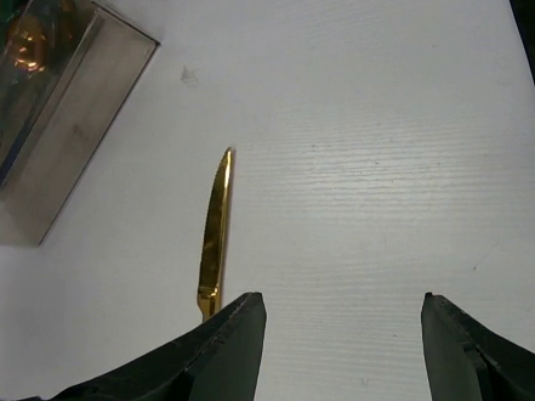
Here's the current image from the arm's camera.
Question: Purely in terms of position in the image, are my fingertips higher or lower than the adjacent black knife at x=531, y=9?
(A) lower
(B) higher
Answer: (A)

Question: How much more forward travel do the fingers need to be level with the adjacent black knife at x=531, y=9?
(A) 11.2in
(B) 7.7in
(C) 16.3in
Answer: (B)

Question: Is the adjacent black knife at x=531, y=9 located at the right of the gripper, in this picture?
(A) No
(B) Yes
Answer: (B)

